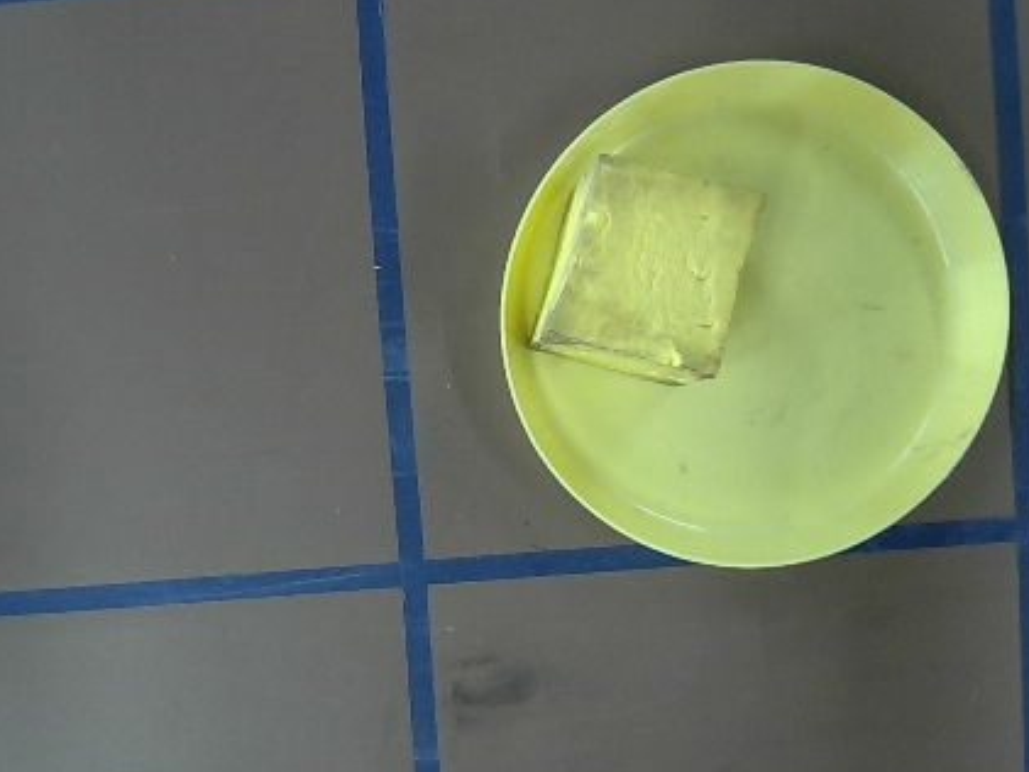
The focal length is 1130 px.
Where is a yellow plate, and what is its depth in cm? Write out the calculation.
Position in the image: (846, 399)
Edge pixels: (502, 313), (1005, 313)
Span in the image = 1005 − 502 = 503 px
True span ≈ 18.4 cm
Distance = focal length × true span ÷ span in the image = 1130 × 18.4 ÷ 503 = 41.3 cm
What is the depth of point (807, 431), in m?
0.432
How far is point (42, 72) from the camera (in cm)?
43.8
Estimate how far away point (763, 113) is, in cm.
42.0
